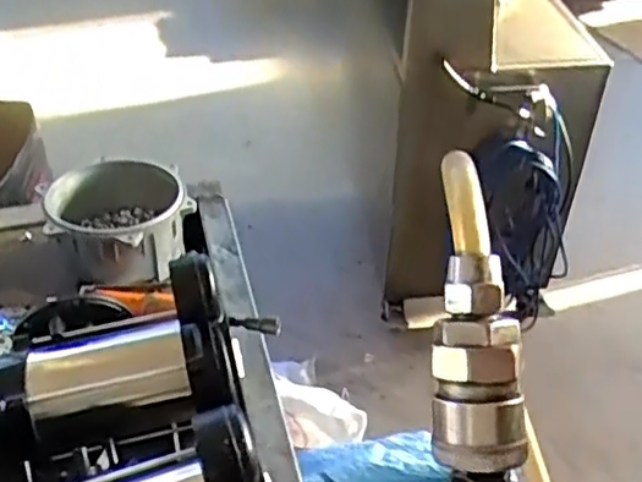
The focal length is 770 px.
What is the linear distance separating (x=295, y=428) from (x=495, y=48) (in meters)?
0.879

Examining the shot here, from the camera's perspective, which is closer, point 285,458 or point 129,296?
point 285,458

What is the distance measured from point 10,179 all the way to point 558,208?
1.211 metres

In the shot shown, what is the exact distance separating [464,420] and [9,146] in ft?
5.490

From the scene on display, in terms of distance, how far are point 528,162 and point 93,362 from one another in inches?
46.99

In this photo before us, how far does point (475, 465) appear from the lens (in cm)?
17.9

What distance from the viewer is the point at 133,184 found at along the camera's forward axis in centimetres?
89.7

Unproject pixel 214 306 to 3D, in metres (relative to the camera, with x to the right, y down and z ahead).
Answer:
(-0.088, 0.054, 0.637)

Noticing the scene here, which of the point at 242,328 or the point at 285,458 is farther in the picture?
the point at 242,328

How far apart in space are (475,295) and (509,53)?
1520 millimetres

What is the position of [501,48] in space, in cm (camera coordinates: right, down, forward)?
(37.1, -39.4, 159.5)

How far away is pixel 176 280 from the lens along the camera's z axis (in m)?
0.630

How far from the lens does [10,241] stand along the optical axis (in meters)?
0.929

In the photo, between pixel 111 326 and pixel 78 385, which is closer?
pixel 78 385

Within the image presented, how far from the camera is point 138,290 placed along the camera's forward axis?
800mm

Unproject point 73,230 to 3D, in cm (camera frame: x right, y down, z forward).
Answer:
(-25.3, -1.1, 78.6)

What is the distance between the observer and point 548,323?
2.081m

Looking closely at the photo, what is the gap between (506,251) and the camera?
69.31 inches

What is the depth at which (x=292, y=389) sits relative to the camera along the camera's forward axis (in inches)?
61.29

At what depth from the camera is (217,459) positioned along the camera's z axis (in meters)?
0.512

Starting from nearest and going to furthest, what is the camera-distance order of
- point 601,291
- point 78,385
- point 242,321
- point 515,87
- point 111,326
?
point 78,385 < point 111,326 < point 242,321 < point 515,87 < point 601,291

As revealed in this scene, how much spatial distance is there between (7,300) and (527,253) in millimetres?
1275

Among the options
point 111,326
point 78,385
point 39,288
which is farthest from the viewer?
point 39,288
